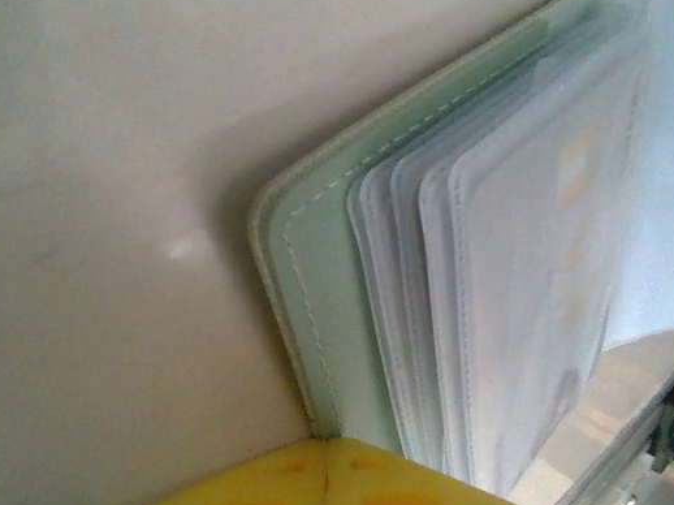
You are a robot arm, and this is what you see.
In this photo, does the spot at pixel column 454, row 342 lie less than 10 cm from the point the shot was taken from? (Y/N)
Y
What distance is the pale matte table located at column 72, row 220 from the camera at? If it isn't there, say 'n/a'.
4.9 cm
